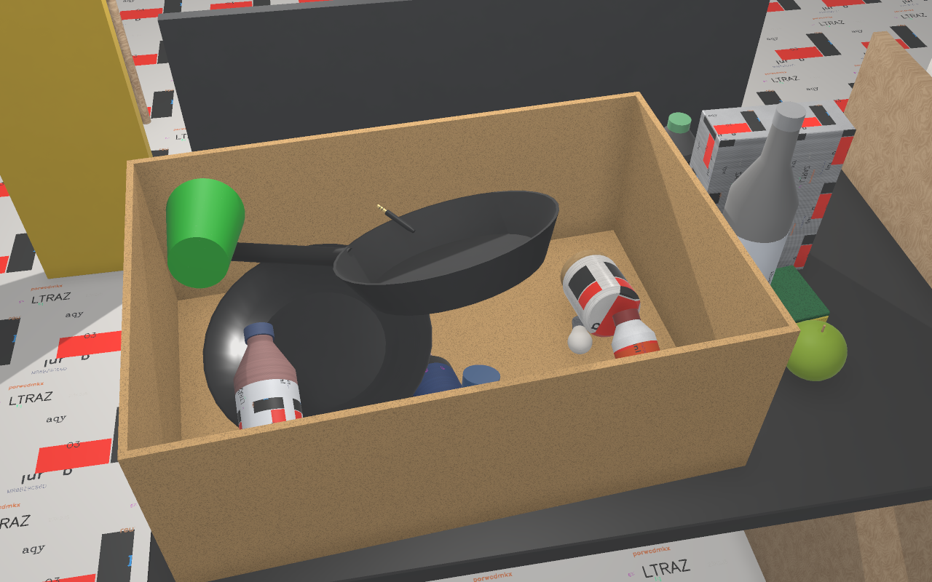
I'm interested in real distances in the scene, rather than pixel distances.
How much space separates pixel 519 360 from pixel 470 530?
0.232 m

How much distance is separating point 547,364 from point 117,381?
140.8cm

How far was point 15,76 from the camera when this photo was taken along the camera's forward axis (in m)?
1.945

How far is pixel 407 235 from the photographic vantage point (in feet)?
3.351

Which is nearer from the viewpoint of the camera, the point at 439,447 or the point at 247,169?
the point at 439,447

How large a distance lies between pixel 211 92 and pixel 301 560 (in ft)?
2.844

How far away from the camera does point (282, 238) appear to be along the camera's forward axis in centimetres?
110.8

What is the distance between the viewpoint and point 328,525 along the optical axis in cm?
85.9

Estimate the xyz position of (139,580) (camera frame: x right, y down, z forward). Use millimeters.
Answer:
(-646, 573, 1778)

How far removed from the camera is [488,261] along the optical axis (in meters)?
0.818

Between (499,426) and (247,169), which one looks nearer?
(499,426)

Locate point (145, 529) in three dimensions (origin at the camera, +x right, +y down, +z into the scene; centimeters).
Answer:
(-66.1, 49.3, 185.6)

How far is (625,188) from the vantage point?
116.9 centimetres

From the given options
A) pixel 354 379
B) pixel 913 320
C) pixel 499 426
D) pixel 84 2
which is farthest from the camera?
pixel 84 2

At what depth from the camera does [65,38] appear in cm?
190.6

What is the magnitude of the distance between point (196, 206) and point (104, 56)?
47.89 inches

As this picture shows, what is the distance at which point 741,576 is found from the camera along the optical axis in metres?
1.793

